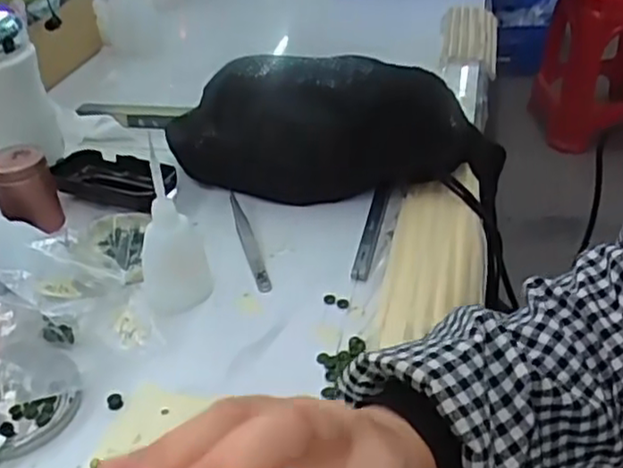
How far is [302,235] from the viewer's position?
551 mm

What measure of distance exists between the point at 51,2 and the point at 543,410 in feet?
2.32

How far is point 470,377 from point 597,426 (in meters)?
0.08

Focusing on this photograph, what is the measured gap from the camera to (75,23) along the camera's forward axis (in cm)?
86.1

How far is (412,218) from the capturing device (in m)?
0.55

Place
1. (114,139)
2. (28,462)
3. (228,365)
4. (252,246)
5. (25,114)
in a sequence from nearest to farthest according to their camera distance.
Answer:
(28,462), (228,365), (252,246), (25,114), (114,139)

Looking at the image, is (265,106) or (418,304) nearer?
(418,304)

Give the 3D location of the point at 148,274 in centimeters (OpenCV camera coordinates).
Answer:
(-10.9, 2.7, 46.7)

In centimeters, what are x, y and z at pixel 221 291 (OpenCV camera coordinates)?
(-6.6, 4.2, 50.8)

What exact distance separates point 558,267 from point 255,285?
1.60m

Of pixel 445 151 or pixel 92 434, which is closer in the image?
pixel 92 434

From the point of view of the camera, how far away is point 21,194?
55.5 cm

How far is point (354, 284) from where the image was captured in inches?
19.65

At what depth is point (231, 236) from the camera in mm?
555

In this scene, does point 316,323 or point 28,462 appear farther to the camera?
point 316,323

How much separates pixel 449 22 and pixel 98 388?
677mm

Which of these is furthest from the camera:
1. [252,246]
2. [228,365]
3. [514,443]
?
[252,246]

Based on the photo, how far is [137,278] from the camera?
1.665 ft

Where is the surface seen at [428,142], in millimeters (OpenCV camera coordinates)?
(102, -80, 603)

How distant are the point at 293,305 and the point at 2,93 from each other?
0.32m

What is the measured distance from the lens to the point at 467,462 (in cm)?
28.8

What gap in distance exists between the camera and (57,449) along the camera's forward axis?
1.294 feet
